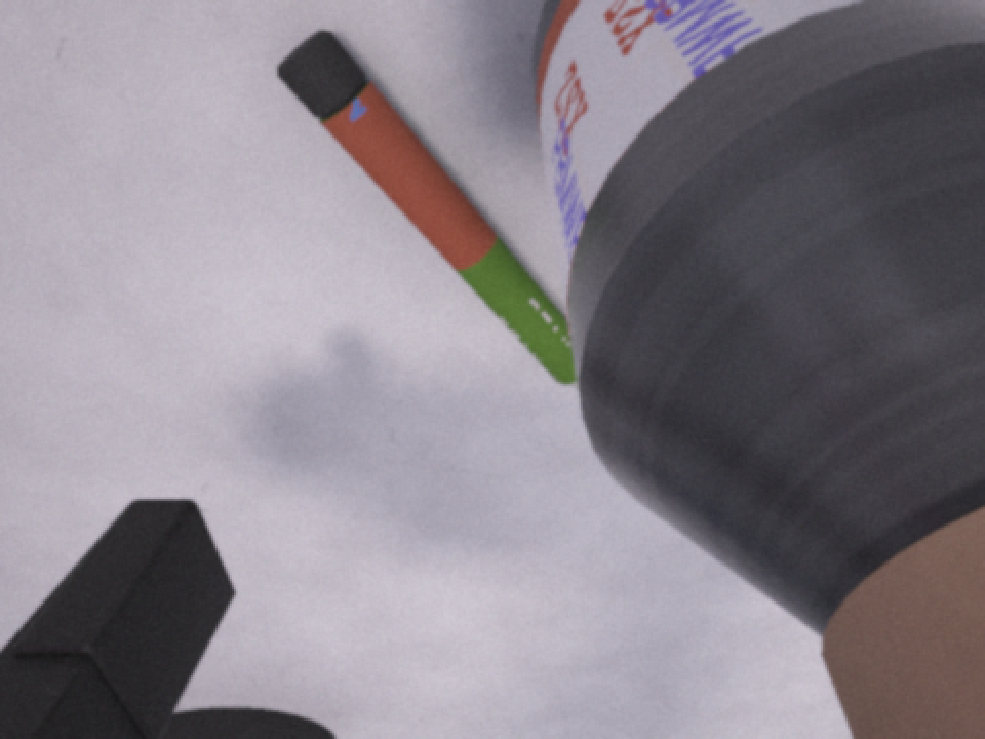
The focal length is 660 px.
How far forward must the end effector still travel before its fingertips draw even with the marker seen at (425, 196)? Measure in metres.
0.057 m
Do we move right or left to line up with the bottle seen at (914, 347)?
right
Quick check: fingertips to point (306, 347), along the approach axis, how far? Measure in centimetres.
7.3 cm
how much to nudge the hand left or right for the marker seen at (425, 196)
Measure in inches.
left 1.2 in
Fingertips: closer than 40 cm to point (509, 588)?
yes
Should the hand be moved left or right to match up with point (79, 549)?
left
